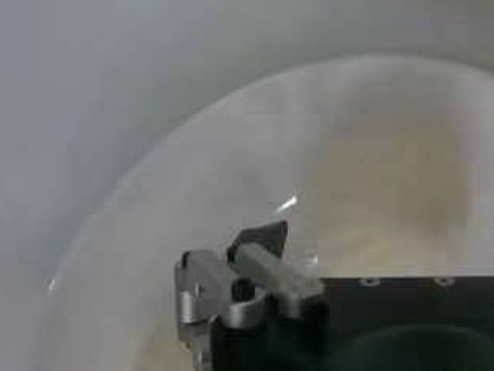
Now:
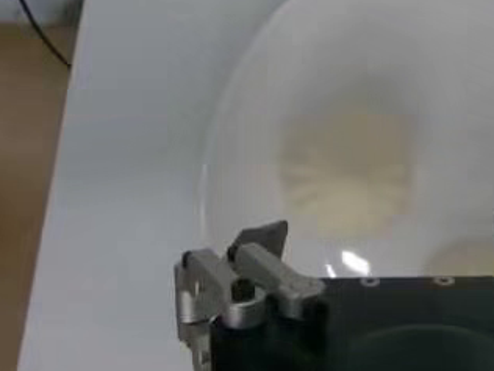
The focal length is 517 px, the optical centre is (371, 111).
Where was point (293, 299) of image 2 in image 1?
on the gripper
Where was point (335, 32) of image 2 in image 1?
[211, 188]
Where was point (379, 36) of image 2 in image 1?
[273, 186]
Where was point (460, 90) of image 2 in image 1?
[385, 241]
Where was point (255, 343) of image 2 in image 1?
on the gripper
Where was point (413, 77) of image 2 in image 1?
[322, 232]
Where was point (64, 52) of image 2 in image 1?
out of view
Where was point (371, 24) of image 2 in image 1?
[261, 172]
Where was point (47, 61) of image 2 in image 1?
out of view
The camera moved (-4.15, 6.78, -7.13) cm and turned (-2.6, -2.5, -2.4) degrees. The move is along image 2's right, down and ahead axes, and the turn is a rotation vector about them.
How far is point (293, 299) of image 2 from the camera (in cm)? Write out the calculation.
In image 1: it moves with the camera, so can't triangulate
Depth ≈ 14.8 cm
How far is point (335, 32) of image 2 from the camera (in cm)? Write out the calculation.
In image 1: (211, 188)
Lens distortion: small
With the camera's turn undone = (211, 188) rotated by (2.6, 2.5, 2.4) degrees = (234, 157)
Parallax in y = 157 - 32 = 125 px
Pixels from centre = 157 - 111 = 46 px
Depth = (focal length · move down - pixels from centre · move ahead) / parallax = (517 · 6.78 - 46 · (-7.13)) / 125 = (3505.26 - (-327.98)) / 125 = 3833.24 / 125 = 30.7 cm
